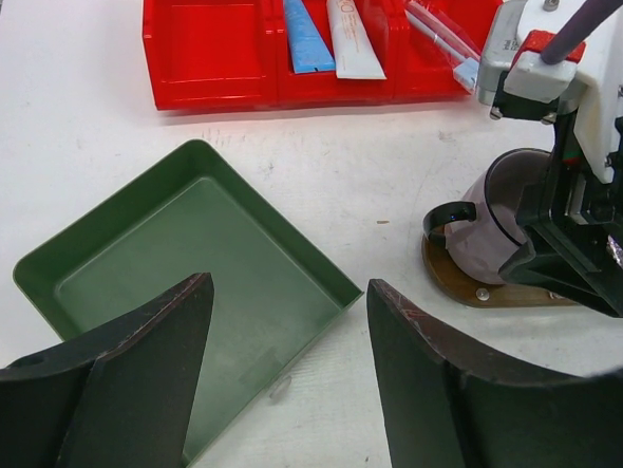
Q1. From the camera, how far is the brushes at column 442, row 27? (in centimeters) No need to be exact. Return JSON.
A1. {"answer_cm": 46}

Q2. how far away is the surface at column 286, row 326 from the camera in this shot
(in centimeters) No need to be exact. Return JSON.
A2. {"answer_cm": 36}

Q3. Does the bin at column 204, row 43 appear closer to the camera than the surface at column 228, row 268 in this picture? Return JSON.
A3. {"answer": false}

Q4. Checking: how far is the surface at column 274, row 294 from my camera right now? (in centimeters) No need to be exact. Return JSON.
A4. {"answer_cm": 37}

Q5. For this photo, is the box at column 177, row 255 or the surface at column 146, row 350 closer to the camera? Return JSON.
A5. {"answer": "surface at column 146, row 350"}

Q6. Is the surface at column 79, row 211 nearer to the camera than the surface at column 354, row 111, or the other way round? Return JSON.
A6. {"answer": "surface at column 79, row 211"}

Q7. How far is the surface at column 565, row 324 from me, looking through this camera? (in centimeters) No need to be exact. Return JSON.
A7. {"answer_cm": 39}

